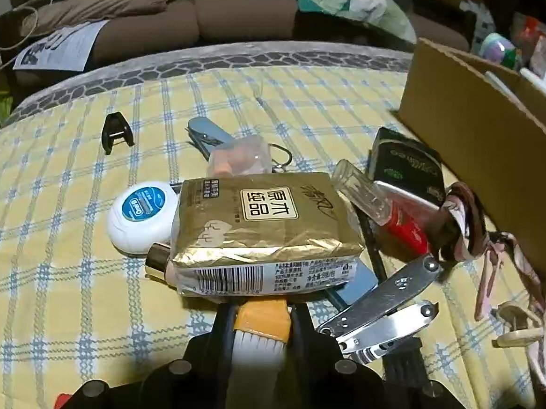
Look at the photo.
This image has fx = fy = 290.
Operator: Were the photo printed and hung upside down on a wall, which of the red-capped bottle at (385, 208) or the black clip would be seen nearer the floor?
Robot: the black clip
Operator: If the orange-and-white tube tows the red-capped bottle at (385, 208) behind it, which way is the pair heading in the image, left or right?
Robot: left
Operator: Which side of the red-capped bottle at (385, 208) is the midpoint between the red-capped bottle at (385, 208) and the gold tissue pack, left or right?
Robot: left
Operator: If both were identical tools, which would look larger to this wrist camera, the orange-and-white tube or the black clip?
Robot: the orange-and-white tube
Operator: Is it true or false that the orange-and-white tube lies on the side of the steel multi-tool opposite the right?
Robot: true
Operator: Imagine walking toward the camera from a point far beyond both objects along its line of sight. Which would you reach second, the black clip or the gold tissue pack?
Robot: the gold tissue pack
